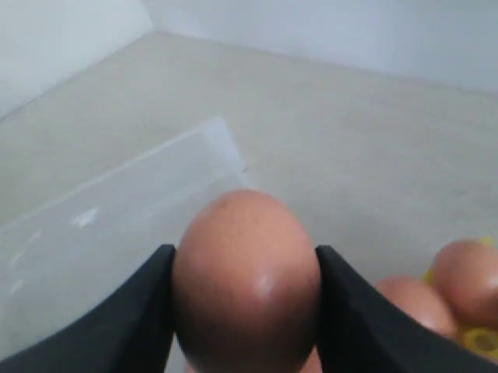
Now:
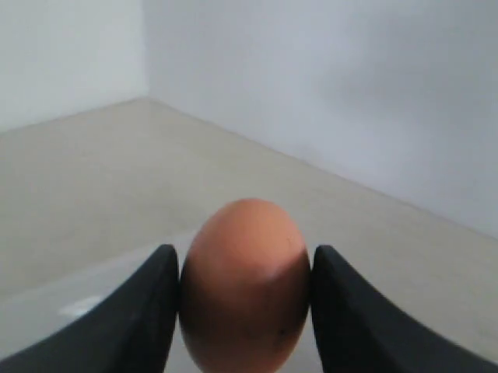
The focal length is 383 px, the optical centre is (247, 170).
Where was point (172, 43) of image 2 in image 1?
out of view
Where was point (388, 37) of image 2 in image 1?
out of view
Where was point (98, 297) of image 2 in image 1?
[108, 215]
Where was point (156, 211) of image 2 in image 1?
[161, 137]
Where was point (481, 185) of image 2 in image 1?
[473, 46]
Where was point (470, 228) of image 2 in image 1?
[471, 97]
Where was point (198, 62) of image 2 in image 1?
out of view
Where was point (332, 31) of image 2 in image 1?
out of view
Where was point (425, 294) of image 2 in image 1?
[392, 175]
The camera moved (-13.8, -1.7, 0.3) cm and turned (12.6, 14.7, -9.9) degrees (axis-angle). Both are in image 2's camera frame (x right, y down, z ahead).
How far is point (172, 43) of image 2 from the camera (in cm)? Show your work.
Same point in image 1: out of view, so can't triangulate
Depth ≈ 74.7 cm
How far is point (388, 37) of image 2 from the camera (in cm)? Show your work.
Same point in image 1: out of view, so can't triangulate
Depth ≈ 44.9 cm
